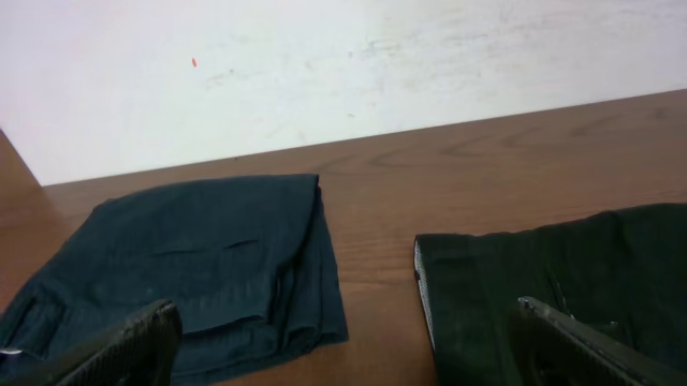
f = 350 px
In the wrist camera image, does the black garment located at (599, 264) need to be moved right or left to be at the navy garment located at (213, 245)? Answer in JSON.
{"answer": "left"}
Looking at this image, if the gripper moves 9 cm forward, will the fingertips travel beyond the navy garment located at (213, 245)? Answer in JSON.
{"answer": false}
